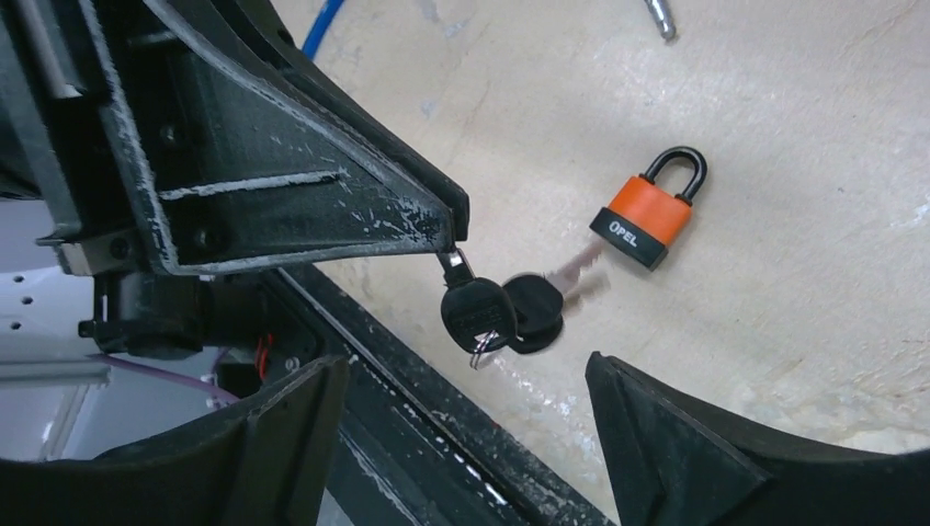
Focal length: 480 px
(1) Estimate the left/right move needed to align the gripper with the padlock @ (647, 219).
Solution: right: 10.3 centimetres
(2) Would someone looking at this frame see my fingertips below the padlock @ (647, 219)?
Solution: yes
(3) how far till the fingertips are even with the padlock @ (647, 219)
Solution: 12.7 centimetres
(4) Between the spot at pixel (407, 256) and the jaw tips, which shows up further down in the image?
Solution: the jaw tips
